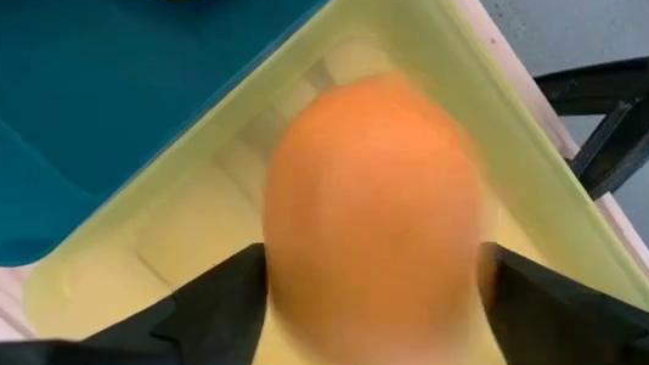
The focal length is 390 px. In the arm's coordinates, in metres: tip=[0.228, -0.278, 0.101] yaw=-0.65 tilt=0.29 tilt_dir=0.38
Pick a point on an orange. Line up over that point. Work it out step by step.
Orange: pixel (371, 222)
Where the gripper would land: (376, 263)
Offset right in the picture ≈ -0.004 m
Offset up in the picture ≈ 0.014 m
Picture right, in the arm's axes = (cos(yaw), sin(yaw)) = (cos(-0.65), sin(-0.65)) = (0.796, -0.605)
Picture up, in the arm's axes = (-sin(yaw), cos(yaw)) = (0.605, 0.796)
Move = offset right × picture right + offset up × picture up = -0.004 × (0.796, -0.605) + 0.014 × (0.605, 0.796) = (0.005, 0.014) m
Target = tip + move = (0.228, -0.278) + (0.005, 0.014) = (0.233, -0.264) m
Distance to move = √(0.005² + 0.014²) = 0.015 m
Already lined up (within 0.02 m)? 0.015 < 0.02, so yes
